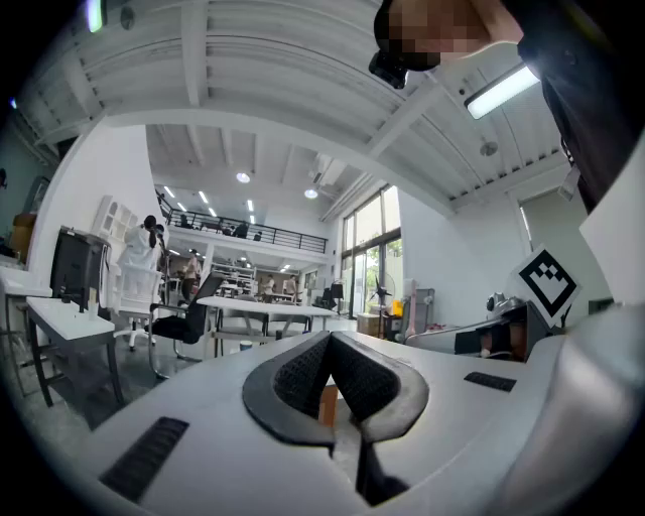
The range offset of the spot at [418, 159] beyond the spot at [269, 131] is 0.39 m.
The range offset of the spot at [338, 254] beyond the spot at [230, 347] is 4.70 m.
The range offset of the spot at [267, 223] beyond the spot at [388, 132] is 5.52 m.
In camera coordinates, the spot at [318, 205] has a depth of 7.53 m.
